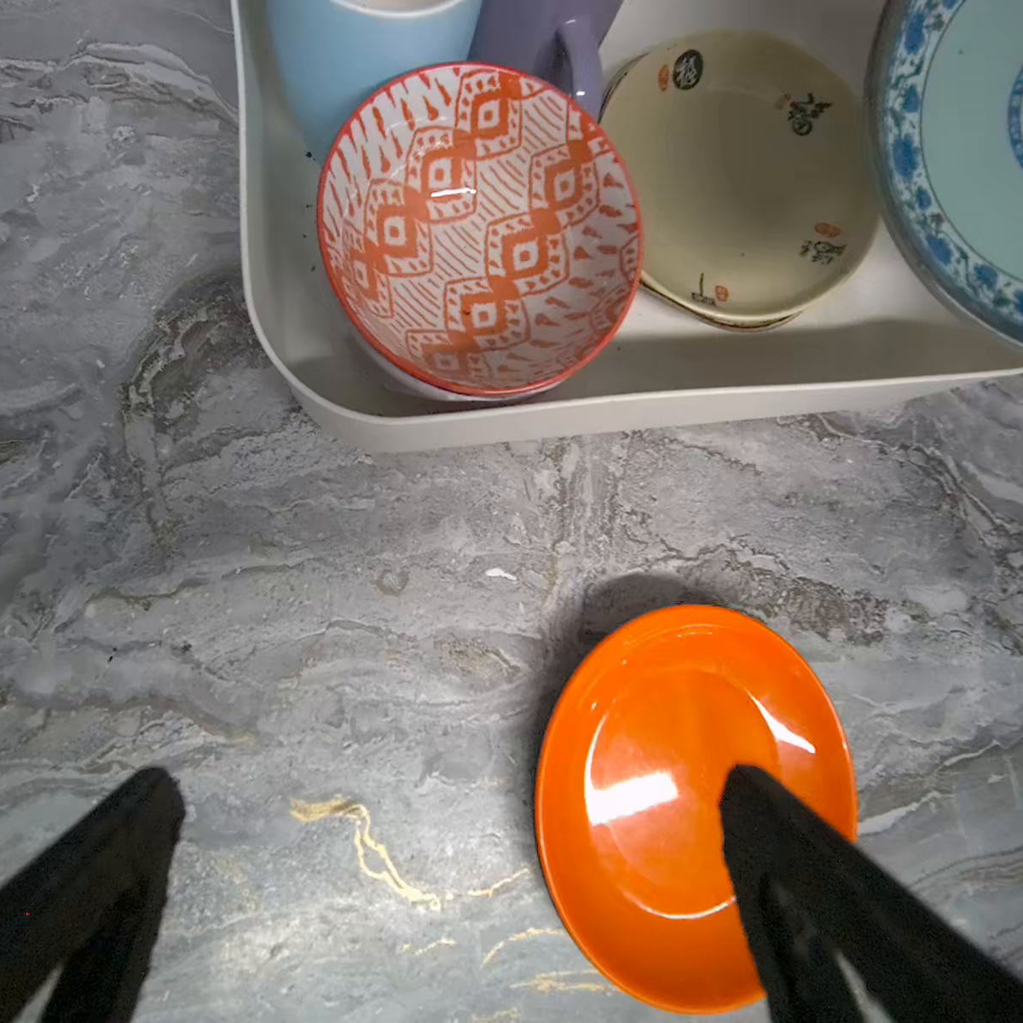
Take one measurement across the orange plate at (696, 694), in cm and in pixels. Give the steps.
Actual size: about 15.0 cm
Edge pixels: (592, 961), (783, 640)
Size in the image = sqrt((783 - 592)^2 + (961 - 640)^2) = 374 px
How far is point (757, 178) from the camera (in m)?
0.313
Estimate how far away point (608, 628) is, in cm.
27.6
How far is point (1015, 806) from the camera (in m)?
0.298
